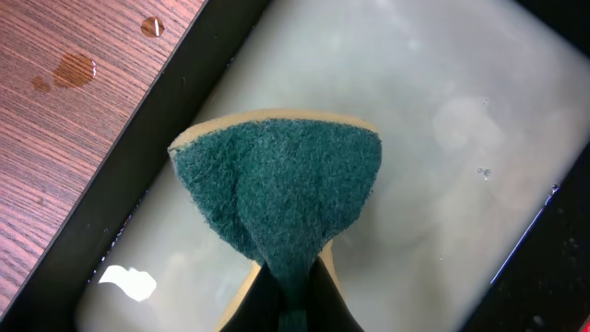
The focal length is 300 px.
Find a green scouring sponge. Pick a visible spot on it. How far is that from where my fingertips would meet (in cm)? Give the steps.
Where the fingertips would meet: pixel (292, 272), depth ≈ 9.5 cm
Green scouring sponge: pixel (276, 180), depth ≈ 7.5 cm
Forward = object depth − fingertip depth = 7.5 − 9.5 = -2.0 cm
Right of the fingertips ≈ -0.4 cm
Down from the fingertips ≈ -3.0 cm
Distance = √(forward² + right² + down²) = √((-2.0)² + (-0.4)² + (-3.0)²) = 3.6 cm
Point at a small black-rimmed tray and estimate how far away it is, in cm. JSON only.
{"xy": [479, 110], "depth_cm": 14.9}
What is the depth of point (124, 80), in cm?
14.1
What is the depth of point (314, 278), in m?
0.077
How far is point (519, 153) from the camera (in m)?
0.151
